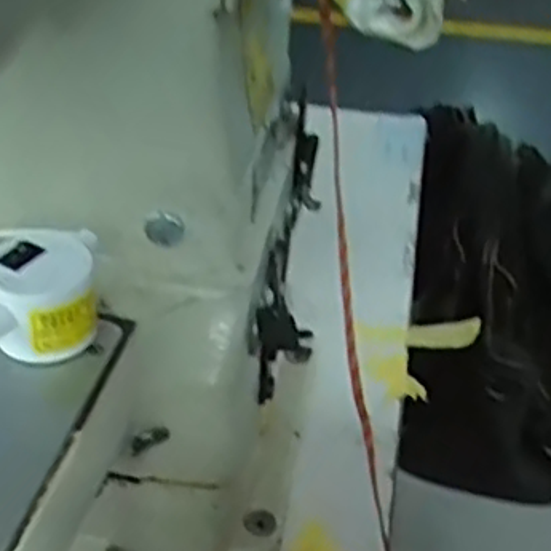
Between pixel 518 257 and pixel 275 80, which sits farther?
pixel 518 257

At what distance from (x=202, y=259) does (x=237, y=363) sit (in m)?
0.050

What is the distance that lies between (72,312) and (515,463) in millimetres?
449

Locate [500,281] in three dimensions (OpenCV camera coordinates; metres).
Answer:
(0.152, 0.004, 0.601)

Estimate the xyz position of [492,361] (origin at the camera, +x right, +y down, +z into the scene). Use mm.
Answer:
(145, 58, 593)

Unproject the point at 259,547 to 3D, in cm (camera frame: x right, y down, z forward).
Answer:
(-0.8, 13.1, 42.5)

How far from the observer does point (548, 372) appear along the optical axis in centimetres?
63.2

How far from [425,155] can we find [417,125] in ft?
0.139

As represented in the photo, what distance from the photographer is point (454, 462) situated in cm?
68.4

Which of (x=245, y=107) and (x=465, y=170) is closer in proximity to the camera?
(x=245, y=107)

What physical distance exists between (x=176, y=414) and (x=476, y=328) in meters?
0.253

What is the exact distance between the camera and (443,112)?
748 millimetres

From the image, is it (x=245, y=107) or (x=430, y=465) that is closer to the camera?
(x=245, y=107)

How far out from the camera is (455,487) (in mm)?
725

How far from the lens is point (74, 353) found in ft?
1.003

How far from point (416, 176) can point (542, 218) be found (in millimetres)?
103

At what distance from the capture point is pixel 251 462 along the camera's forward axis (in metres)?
0.449

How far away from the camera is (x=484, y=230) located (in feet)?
2.063

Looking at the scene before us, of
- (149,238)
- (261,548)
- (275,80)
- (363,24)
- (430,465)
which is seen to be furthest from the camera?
(430,465)

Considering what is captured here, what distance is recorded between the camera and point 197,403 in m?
0.355

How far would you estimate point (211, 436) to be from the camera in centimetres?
37.2

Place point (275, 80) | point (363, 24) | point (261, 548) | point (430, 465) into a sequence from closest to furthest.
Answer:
point (363, 24), point (275, 80), point (261, 548), point (430, 465)

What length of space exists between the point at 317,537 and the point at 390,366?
122mm
